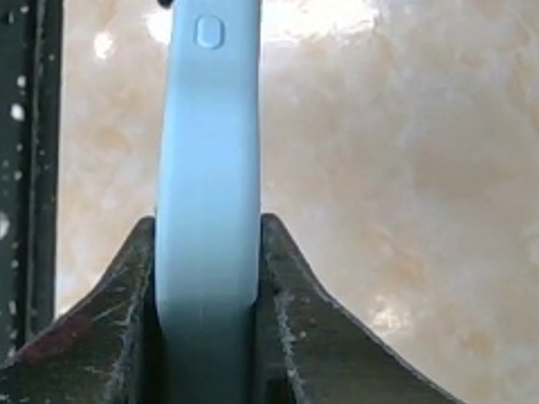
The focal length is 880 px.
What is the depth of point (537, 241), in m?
0.42
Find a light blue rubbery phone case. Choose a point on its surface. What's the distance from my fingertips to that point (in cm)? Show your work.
Where the fingertips would meet: at (215, 239), depth ≈ 14.9 cm
Light blue rubbery phone case: at (205, 263), depth ≈ 10.6 cm
Ahead = object depth - fingertip depth = 10.6 - 14.9 = -4.3 cm
Right of the fingertips ≈ 0.0 cm
Down from the fingertips ≈ -0.3 cm
Straight-line distance = sqrt(ahead^2 + right^2 + down^2) = sqrt((-4.3)^2 + 0.0^2 + (-0.3)^2) = 4.3 cm
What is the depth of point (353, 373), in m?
0.08
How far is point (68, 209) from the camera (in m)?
0.47
